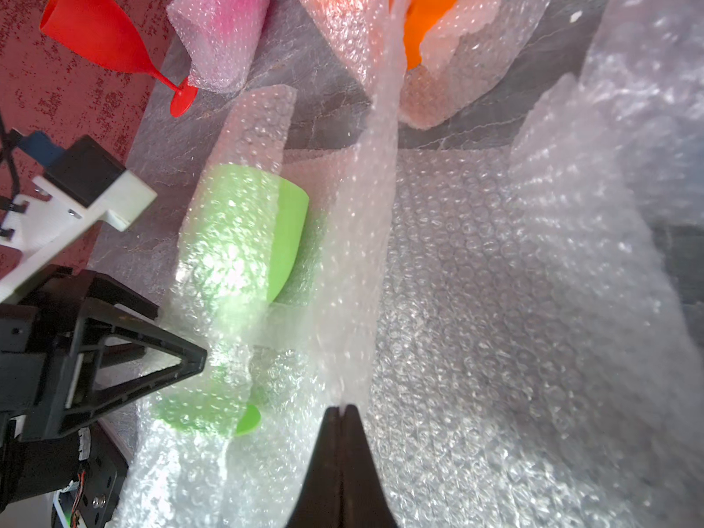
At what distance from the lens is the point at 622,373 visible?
15.0 cm

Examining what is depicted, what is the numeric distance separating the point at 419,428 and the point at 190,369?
15.0 cm

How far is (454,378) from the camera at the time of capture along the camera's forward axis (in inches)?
7.20

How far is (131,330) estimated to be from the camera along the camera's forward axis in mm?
162

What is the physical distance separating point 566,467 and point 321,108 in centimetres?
31.2

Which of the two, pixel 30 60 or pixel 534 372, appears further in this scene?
pixel 30 60

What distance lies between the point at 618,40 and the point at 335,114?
22.4 centimetres

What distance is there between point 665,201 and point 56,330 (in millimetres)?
282

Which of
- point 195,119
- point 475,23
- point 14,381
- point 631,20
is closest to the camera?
point 631,20

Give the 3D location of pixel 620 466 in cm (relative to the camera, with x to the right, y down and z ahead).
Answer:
(12.1, 8.6, 14.3)

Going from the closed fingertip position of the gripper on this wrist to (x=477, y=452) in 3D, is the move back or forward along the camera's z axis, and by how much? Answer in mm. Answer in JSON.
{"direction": "forward", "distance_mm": 74}

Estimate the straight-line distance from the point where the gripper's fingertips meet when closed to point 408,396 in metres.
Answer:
0.11

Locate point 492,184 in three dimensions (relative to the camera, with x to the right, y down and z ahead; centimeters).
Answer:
(9.1, -4.8, 19.7)

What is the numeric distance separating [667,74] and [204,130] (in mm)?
456

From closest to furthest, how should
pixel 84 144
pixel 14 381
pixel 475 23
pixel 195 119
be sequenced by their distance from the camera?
pixel 14 381, pixel 84 144, pixel 475 23, pixel 195 119

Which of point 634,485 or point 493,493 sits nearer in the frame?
point 634,485

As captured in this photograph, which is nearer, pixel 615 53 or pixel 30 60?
pixel 615 53

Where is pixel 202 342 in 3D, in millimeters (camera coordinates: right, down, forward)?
(-102, 50, 196)

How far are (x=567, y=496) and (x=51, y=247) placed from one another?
29.0 cm

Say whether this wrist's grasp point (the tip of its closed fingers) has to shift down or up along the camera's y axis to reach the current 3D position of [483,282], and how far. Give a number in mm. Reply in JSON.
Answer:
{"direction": "up", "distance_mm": 38}

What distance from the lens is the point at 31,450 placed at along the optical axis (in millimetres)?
302

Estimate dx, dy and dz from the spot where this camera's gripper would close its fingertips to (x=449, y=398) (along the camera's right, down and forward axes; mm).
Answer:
(62, 26, 86)

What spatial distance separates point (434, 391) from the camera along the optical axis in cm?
18.6

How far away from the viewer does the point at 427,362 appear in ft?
0.63

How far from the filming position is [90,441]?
0.34 m

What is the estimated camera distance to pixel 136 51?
1.261 ft

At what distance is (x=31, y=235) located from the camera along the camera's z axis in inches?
6.16
